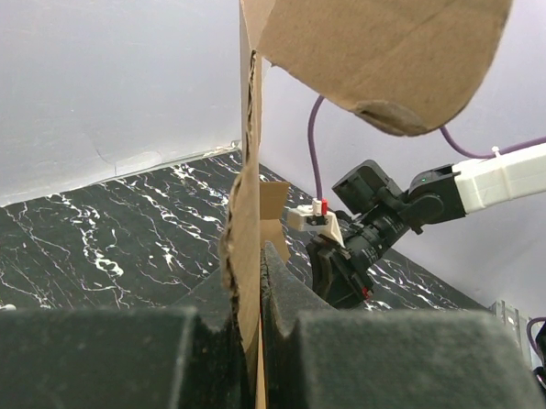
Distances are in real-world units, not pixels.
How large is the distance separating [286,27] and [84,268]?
49.0 cm

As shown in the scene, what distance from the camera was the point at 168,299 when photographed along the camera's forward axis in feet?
1.56

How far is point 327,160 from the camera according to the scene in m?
0.92

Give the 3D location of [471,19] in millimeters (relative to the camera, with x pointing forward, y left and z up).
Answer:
(51, -28, 26)

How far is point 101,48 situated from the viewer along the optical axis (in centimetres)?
53.7

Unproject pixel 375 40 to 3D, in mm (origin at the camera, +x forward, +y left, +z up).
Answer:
(56, -16, 26)

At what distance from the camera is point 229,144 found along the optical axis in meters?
0.99

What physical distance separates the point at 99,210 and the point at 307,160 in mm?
542

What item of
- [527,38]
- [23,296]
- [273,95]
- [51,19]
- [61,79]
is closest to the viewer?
[23,296]

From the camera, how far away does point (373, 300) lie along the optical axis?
642mm

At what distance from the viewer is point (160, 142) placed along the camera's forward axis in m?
0.76

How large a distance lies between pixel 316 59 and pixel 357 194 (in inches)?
18.31

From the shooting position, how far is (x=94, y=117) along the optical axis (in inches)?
23.23

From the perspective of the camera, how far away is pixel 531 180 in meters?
0.43

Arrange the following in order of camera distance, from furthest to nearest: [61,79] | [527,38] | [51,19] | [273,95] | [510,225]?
[273,95] > [510,225] > [527,38] > [61,79] > [51,19]

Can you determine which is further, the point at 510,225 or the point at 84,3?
the point at 510,225

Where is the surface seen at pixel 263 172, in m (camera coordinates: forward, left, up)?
(0.920, 0.024, 0.081)

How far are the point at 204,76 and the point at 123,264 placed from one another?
1.502 ft

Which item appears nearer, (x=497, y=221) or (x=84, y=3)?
(x=84, y=3)

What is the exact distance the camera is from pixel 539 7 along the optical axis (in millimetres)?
630

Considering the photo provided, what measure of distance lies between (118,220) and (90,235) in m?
0.06

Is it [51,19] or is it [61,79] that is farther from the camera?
[61,79]

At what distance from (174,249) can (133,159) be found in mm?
255
